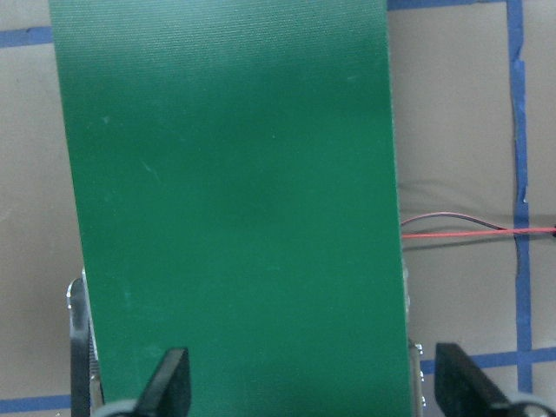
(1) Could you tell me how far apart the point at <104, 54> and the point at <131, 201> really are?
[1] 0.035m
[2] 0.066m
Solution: 2
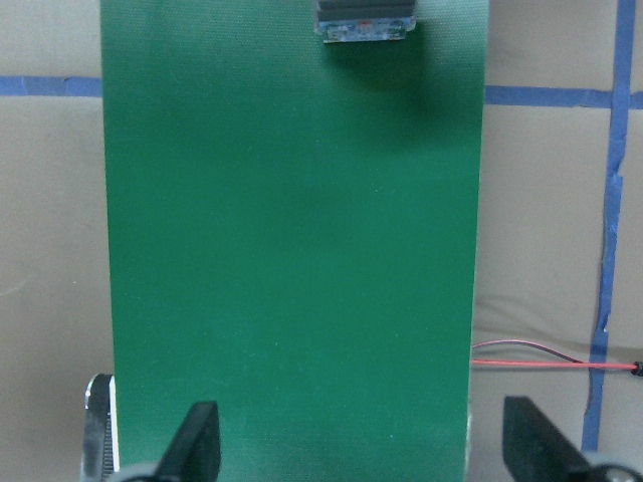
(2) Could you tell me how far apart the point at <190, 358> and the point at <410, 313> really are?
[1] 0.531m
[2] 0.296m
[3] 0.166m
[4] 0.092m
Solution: 4
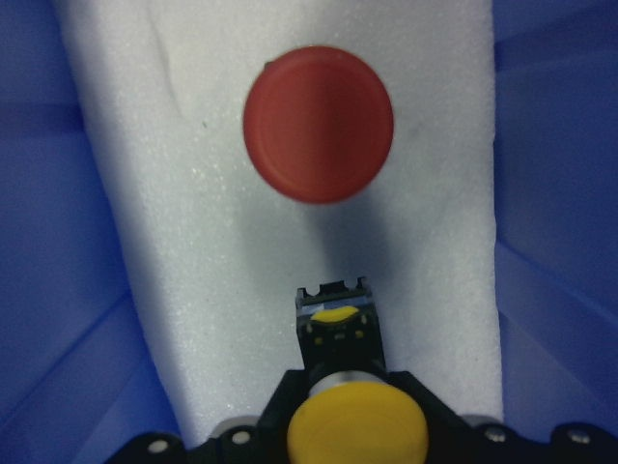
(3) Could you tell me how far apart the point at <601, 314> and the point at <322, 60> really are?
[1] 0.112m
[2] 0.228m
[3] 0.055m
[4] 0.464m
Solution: 1
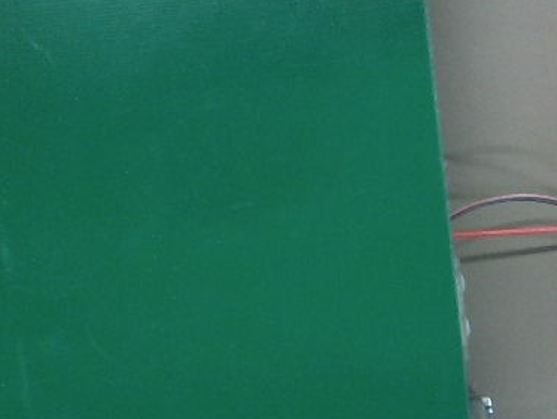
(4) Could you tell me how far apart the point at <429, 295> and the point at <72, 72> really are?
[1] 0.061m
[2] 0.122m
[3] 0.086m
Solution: 2
